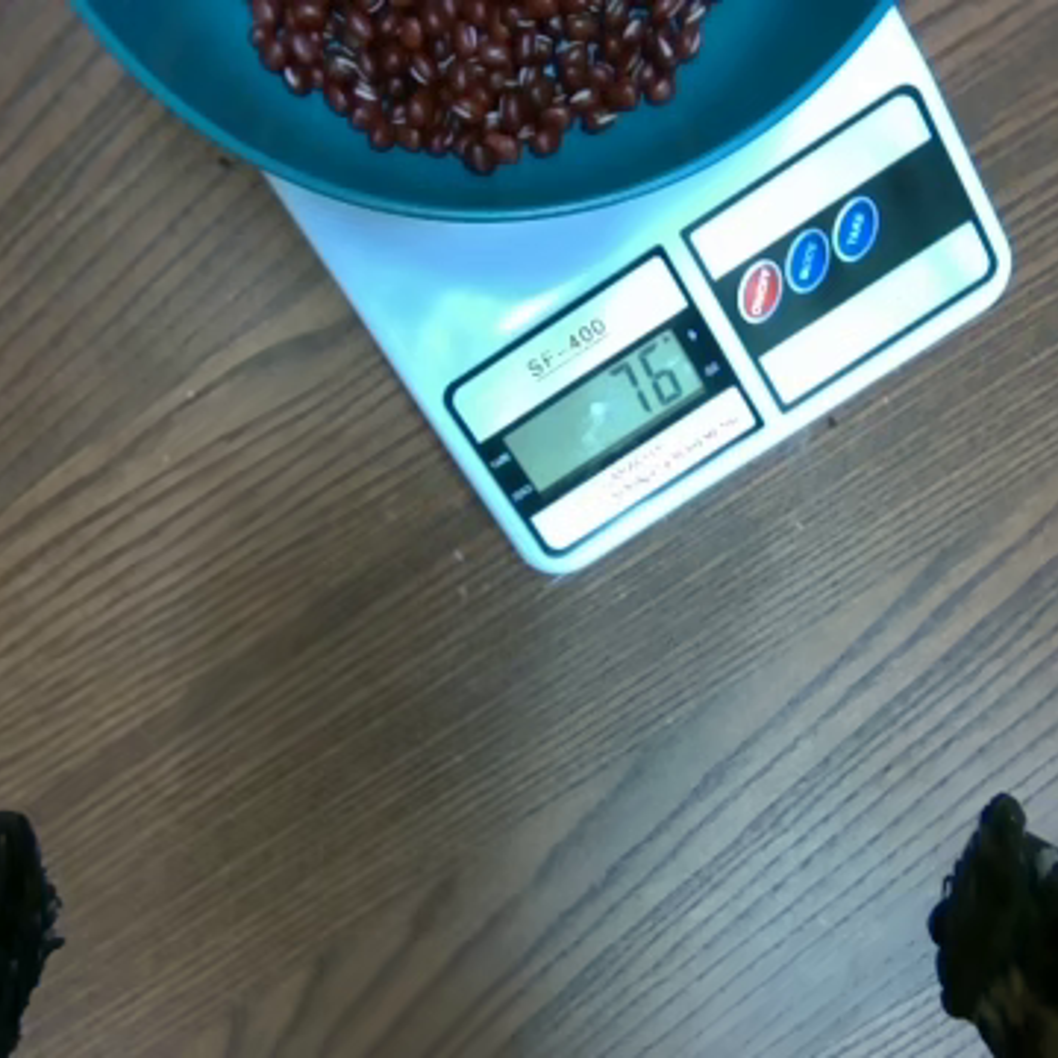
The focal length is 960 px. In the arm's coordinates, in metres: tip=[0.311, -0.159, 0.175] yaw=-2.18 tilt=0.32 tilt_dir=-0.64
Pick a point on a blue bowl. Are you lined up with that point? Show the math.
Blue bowl: pixel (777, 45)
Going straight down, the gripper lands at: (505, 559)
Gap right in the picture ≈ 0.054 m
Gap up in the picture ≈ 0.118 m
Picture right, in the arm's axes = (cos(yaw), sin(yaw)) = (cos(-2.18), sin(-2.18)) = (-0.572, -0.820)
Picture up, in the arm's axes = (-sin(yaw), cos(yaw)) = (0.820, -0.572)
Move = gap right × picture right + gap up × picture up = 0.054 × (-0.572, -0.820) + 0.118 × (0.820, -0.572) = (0.066, -0.112) m
Target = tip + move = (0.311, -0.159) + (0.066, -0.112) = (0.377, -0.271) m
Distance to move = √(0.066² + (-0.112)²) = 0.130 m
Lined up (within 0.02 m)? 0.130 ≥ 0.02, so no
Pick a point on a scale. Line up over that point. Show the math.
Scale: pixel (624, 339)
Going straight down, the gripper lands at: (505, 559)
Gap right in the picture ≈ 0.031 m
Gap up in the picture ≈ 0.063 m
Picture right, in the arm's axes = (cos(yaw), sin(yaw)) = (cos(-2.18), sin(-2.18)) = (-0.572, -0.820)
Picture up, in the arm's axes = (-sin(yaw), cos(yaw)) = (0.820, -0.572)
Move = gap right × picture right + gap up × picture up = 0.031 × (-0.572, -0.820) + 0.063 × (0.820, -0.572) = (0.034, -0.061) m
Target = tip + move = (0.311, -0.159) + (0.034, -0.061) = (0.345, -0.220) m
Distance to move = √(0.034² + (-0.061)²) = 0.070 m
Lined up before the move (within 0.02 m)? 0.070 ≥ 0.02, so no
